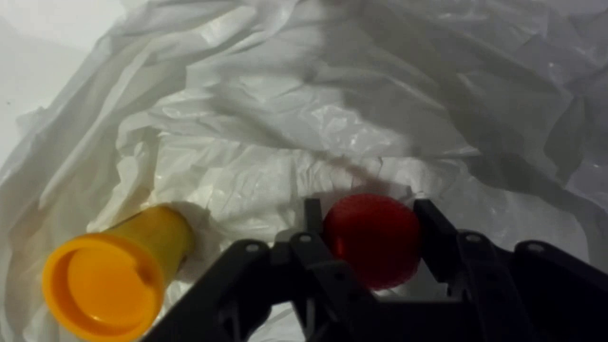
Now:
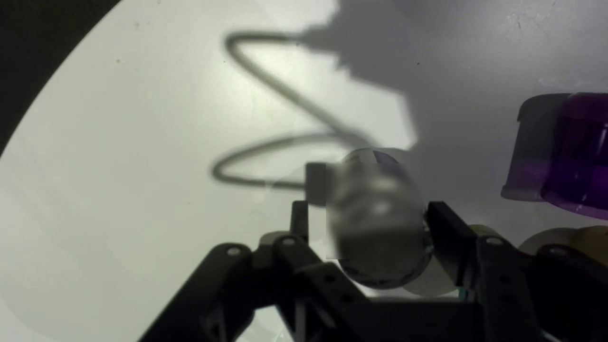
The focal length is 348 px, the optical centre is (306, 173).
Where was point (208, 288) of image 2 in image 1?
on the gripper
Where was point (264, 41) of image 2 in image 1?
out of view
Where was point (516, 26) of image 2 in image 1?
out of view
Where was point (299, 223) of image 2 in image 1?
on the gripper
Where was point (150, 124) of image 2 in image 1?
out of view
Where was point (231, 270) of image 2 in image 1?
on the gripper
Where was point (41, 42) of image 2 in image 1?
out of view
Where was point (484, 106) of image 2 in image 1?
out of view
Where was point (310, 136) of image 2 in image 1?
out of view
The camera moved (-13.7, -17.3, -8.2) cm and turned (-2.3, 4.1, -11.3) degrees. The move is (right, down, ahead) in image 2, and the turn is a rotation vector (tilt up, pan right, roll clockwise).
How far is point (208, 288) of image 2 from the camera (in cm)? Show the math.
In image 1: it moves with the camera, so can't triangulate
Estimated depth ≈ 9.8 cm
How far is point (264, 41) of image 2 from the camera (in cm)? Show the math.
In image 1: out of view, so can't triangulate
Estimated depth ≈ 20.5 cm
